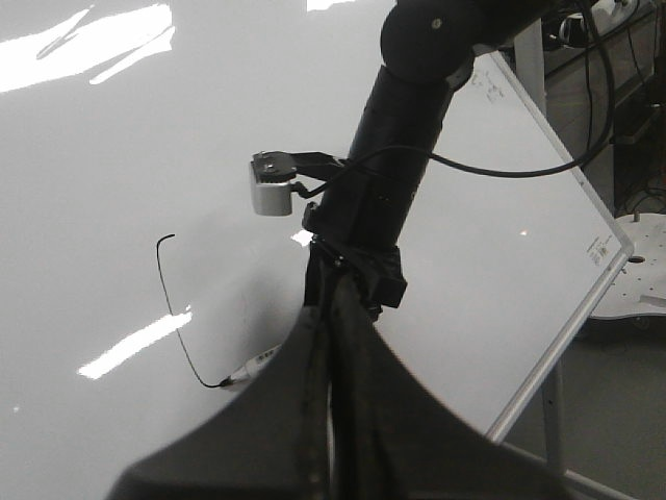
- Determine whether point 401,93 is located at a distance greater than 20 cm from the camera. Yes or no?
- Yes
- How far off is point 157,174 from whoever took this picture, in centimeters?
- 43.9 cm
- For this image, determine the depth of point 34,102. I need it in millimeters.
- 409 mm
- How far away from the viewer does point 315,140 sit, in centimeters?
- 53.7 cm
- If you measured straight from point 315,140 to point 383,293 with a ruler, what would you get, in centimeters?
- 26.4 cm
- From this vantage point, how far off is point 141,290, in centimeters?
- 39.7 cm
